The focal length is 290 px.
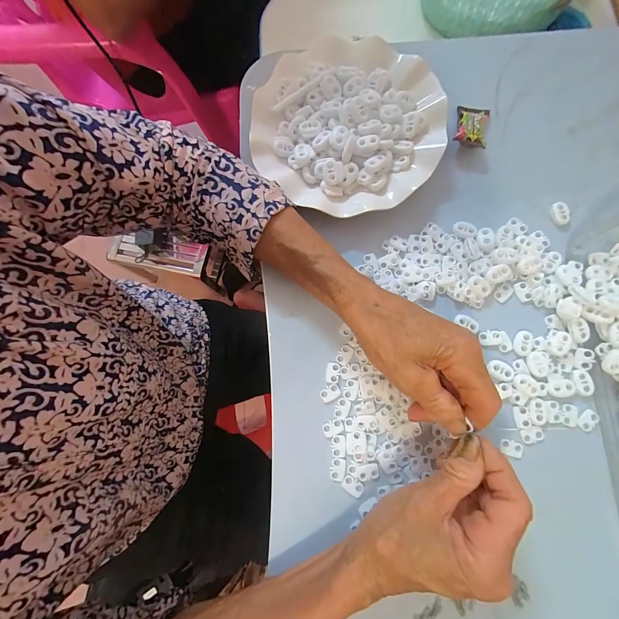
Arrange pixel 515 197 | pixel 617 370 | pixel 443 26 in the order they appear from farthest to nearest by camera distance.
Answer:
1. pixel 443 26
2. pixel 515 197
3. pixel 617 370

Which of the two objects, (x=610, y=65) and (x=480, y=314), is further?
(x=610, y=65)

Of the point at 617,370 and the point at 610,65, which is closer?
the point at 617,370

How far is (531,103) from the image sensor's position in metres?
0.296

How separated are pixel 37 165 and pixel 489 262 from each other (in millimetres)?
344

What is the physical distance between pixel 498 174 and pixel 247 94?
27.5 cm

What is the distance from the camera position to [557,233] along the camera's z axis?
277 mm

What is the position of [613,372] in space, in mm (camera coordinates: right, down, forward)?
(249, 51, 240)

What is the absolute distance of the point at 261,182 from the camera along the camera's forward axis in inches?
9.74

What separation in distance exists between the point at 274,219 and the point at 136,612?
1.172ft

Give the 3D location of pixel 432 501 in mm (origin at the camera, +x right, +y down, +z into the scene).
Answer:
(78, 121, 185)

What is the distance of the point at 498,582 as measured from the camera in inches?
6.24

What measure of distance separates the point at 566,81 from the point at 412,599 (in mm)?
503

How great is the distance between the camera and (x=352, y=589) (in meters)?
0.186

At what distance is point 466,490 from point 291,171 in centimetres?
29.5

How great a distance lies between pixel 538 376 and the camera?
255 millimetres

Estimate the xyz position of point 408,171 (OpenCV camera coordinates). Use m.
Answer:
(0.094, -0.132, 0.279)

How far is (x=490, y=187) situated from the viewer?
291 mm

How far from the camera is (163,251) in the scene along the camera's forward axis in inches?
34.13

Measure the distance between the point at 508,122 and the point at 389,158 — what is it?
0.446 feet

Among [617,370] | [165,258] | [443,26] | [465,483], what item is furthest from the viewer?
[165,258]

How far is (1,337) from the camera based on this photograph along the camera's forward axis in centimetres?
16.8

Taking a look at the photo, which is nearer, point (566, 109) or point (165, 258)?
point (566, 109)
